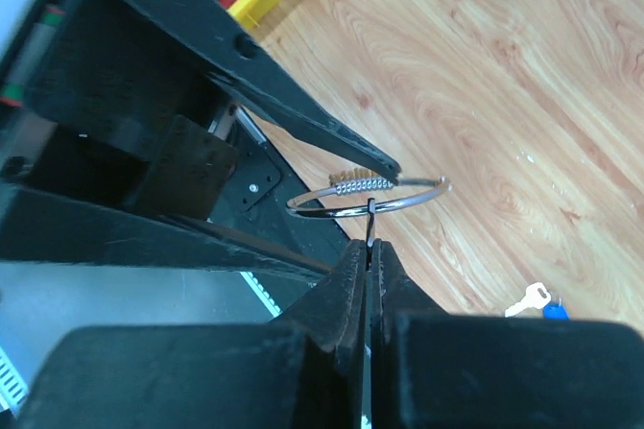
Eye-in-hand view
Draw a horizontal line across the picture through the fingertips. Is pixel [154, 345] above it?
No.
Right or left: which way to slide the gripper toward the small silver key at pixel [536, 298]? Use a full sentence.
In the photo, the small silver key at pixel [536, 298] is found to the right of the gripper.
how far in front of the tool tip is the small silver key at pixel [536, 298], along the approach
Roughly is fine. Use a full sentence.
Moving straight along its axis, the tool tip reaches the level of the small silver key at pixel [536, 298] after 12cm.
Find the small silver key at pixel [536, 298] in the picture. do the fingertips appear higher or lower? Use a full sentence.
The fingertips are higher in the picture.
